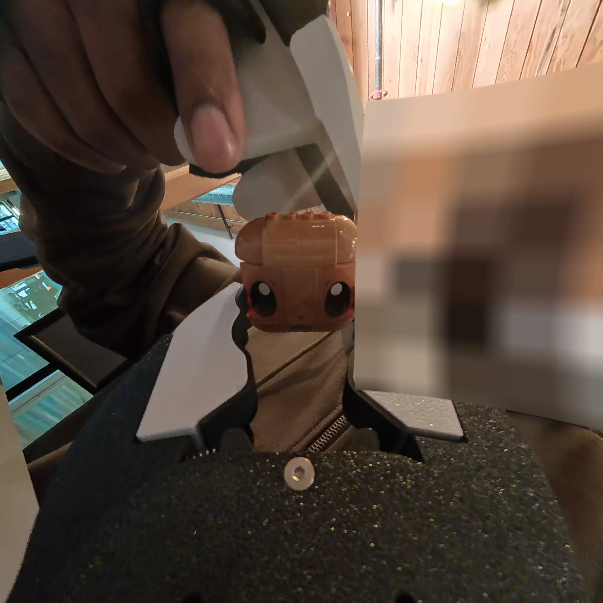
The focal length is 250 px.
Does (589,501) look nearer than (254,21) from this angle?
No

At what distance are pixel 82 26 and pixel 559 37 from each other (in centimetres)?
248.8

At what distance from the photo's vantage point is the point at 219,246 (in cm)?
382.5

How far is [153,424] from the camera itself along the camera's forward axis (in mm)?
62

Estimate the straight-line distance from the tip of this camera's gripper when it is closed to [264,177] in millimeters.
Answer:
62

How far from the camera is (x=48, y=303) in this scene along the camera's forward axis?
11.888ft

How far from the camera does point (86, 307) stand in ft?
0.84

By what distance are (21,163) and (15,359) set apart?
11.133 feet

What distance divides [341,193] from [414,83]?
2.55m

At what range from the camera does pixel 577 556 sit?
0.13m

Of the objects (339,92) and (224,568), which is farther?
(339,92)

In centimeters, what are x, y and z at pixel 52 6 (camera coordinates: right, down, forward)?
(-7.6, -9.1, 7.8)

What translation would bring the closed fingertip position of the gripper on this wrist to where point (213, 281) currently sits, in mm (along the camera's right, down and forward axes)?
(-105, -14, 160)

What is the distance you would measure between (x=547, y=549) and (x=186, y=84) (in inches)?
5.17

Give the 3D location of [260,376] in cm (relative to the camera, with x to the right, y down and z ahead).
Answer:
(-3.5, 6.3, 21.5)

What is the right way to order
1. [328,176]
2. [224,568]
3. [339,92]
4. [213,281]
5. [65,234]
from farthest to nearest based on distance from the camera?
1. [213,281]
2. [65,234]
3. [328,176]
4. [339,92]
5. [224,568]

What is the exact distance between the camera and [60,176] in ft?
0.52

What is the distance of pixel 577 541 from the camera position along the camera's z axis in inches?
5.38

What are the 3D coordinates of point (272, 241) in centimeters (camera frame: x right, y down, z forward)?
(-1.2, -2.6, 10.9)

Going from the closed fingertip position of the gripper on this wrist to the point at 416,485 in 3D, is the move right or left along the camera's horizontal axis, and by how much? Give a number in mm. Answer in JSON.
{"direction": "right", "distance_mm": 23}

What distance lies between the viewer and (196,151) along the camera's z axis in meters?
0.08

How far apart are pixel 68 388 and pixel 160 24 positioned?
3360 millimetres

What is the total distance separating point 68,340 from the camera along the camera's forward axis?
2.275 ft

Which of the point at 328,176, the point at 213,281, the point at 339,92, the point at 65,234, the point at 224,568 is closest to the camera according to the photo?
the point at 224,568

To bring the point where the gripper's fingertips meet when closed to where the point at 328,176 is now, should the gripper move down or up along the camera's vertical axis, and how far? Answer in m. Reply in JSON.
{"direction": "up", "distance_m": 0.056}

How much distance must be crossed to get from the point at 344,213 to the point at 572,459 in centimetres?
22.7

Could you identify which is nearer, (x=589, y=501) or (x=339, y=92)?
(x=339, y=92)
